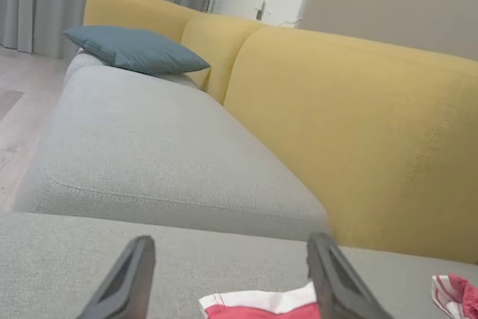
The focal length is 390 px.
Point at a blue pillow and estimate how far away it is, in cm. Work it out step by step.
Pixel: (138, 50)
Edge pixels: (66, 36), (208, 64)
Size in the image = √((208 − 66)² + (64 − 36)²) = 145 px
Actual size ≈ 64.1 cm
Distance = focal length × actual size ÷ size in the image = 390 × 64.1 ÷ 145 = 172.4 cm
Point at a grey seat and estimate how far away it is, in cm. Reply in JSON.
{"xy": [149, 159], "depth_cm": 67.4}
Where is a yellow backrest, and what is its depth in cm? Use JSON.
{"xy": [403, 127], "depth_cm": 68.5}
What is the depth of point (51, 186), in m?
0.573
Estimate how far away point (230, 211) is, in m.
0.654
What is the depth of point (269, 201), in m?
0.702
